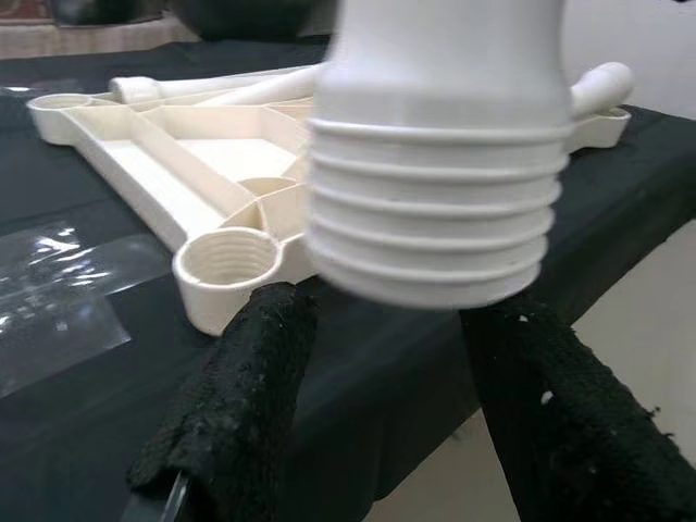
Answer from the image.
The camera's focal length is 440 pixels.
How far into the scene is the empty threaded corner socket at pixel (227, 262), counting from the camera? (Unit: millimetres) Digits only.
257
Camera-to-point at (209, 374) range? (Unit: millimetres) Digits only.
65
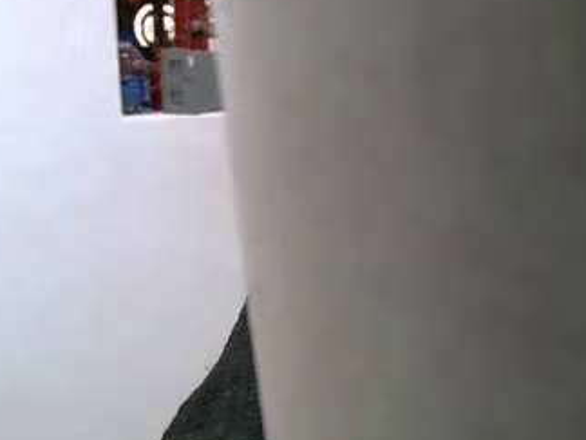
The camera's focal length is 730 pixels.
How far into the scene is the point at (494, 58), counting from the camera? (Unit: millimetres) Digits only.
46
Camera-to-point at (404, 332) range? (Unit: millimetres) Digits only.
55
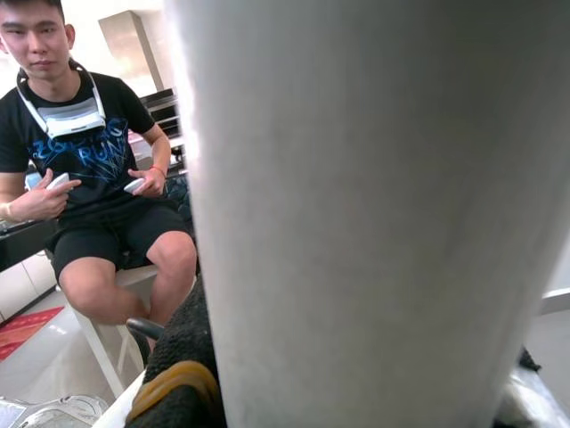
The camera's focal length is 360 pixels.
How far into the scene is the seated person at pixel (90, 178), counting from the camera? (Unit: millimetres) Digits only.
1106
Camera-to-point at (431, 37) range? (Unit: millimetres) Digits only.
36
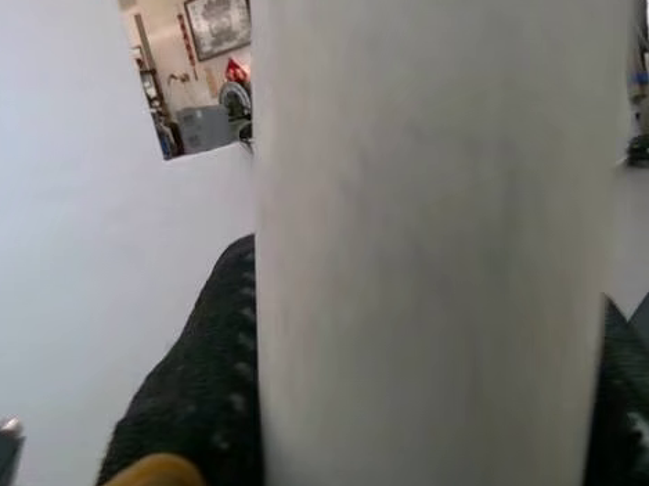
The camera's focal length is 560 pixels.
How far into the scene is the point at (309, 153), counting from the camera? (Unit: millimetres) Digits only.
55
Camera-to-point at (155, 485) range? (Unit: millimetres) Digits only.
57
